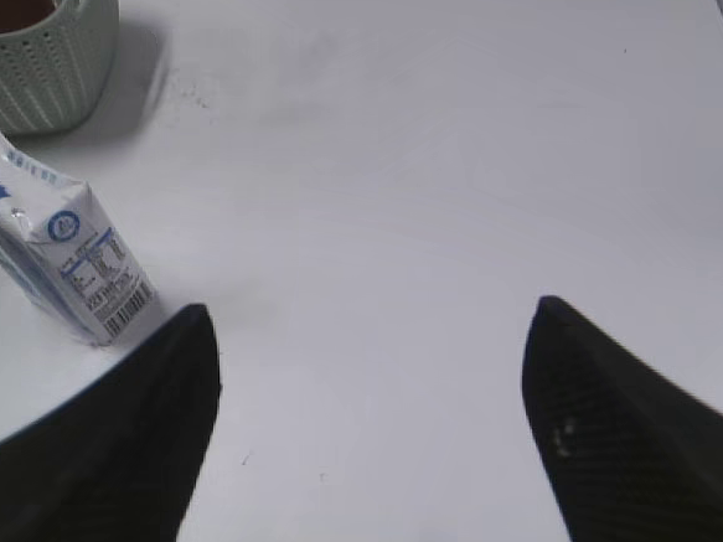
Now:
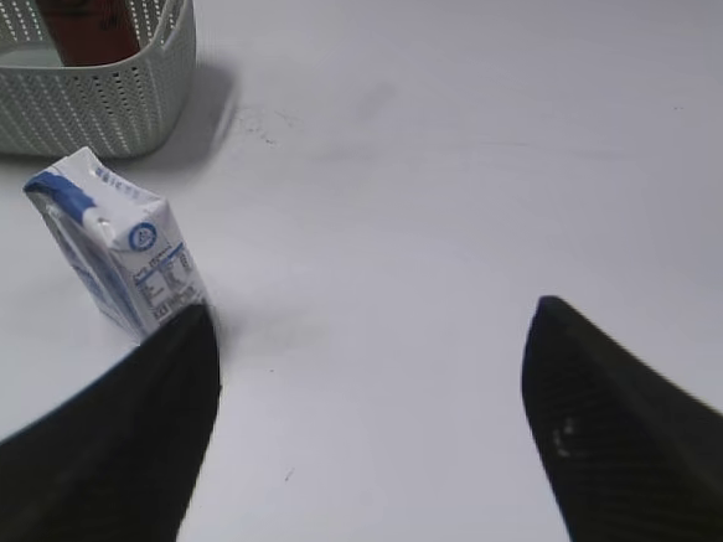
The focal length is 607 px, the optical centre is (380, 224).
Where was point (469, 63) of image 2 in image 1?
[415, 13]
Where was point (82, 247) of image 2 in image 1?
[0, 240]
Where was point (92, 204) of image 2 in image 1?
[4, 193]
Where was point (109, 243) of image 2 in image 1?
[26, 236]
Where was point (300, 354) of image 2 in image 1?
[252, 333]
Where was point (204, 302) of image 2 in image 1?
[143, 286]
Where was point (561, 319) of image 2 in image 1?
on the gripper
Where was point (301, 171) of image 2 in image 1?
[243, 138]
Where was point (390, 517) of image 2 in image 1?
[351, 494]
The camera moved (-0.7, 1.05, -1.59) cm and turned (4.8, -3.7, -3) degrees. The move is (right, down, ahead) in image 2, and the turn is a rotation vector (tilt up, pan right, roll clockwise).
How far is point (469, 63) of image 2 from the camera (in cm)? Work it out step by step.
Match in image 1: (415, 13)
Lens distortion: small
Without the rotation = (415, 13) rotated by (-4.8, 3.7, 3) degrees = (463, 70)
Parallax in y = 70 − 63 = 7 px, too small to triangulate
Estimated depth ≈ 53.0 cm
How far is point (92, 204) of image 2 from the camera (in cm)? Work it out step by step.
Match in image 1: (4, 193)
Lens distortion: small
Without the rotation = (4, 193) rotated by (-4.8, 3.7, 3) degrees = (58, 226)
Parallax in x = 58 − 92 = -34 px
Pixels from centre = 58 − 380 = -322 px
Depth = (focal length × move right − pixels from centre × move ahead) ÷ parallax = (607 × (-0.7) − (-322) × (-1.59)) ÷ (-34) = (-424.9 − 511.98) ÷ (-34) = -936.88 ÷ (-34) = 27.6 cm
